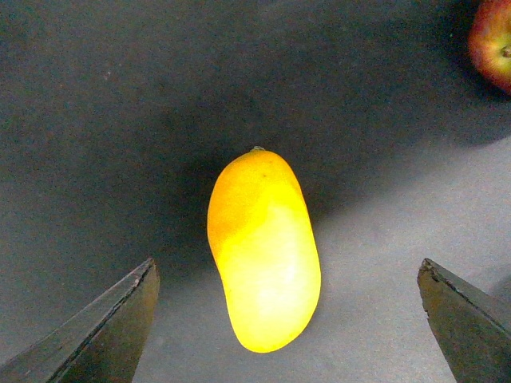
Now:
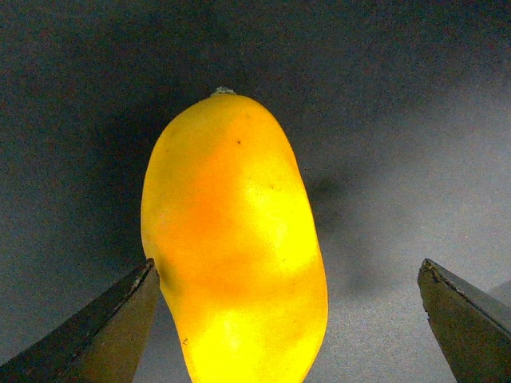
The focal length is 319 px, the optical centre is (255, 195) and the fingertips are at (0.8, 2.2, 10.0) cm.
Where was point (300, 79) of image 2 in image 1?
[310, 141]
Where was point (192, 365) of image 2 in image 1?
[233, 307]
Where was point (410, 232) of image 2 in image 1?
[382, 240]
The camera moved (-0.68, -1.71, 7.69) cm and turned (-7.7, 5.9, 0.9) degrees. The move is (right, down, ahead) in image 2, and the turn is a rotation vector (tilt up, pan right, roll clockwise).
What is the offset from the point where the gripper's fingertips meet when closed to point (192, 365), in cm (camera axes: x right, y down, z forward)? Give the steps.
Match in image 1: (233, 307)
Lens distortion: small
Corrected for the turn = (233, 307) rotated by (7.7, -5.9, -0.9) degrees = (202, 262)
Disparity in y = 262 - 365 = -103 px
Pixels from centre = 262 - 195 = 67 px
Depth = (focal length · move down - pixels from centre · move ahead) / disparity = (319 · (-1.71) - 67 · 7.69) / (-103) = (-545.49 - 515.23) / (-103) = -1060.72 / (-103) = 10.3 cm
Right of the camera = (x - centre x) · depth / focal length = (192 - 255) · 10.3 / 319 = -2.0 cm
Down from the camera = (y - centre y) · depth / focal length = (365 - 195) · 10.3 / 319 = 5.5 cm
From the fingertips = (right, down, depth) - fingertips = (-2.0, 5.5, 10.3) - (0.8, 2.2, 10.0) = (-2.8, 3.3, 0.3) cm
Would the fingertips close on that exact spot? no
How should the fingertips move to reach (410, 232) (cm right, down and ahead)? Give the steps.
Match in image 1: (382, 240)
Lens distortion: small
Corrected for the turn = (382, 240) rotated by (7.7, -5.9, -0.9) degrees = (345, 194)
Disparity in x = 345 - 410 = -65 px
Pixels from centre = 345 - 255 = 90 px
Depth = (focal length · move right - pixels from centre · move ahead) / disparity = (319 · (-0.68) - 90 · 7.69) / (-65) = (-216.92 - 692.1) / (-65) = -909.02 / (-65) = 14.0 cm
Right of the camera = (x - centre x) · depth / focal length = (410 - 255) · 14.0 / 319 = 6.8 cm
Down from the camera = (y - centre y) · depth / focal length = (232 - 195) · 14.0 / 319 = 1.6 cm
From the fingertips = (right, down, depth) - fingertips = (6.8, 1.6, 14.0) - (0.8, 2.2, 10.0) = (6.0, -0.6, 4.0) cm
Would the fingertips close on that exact spot? no
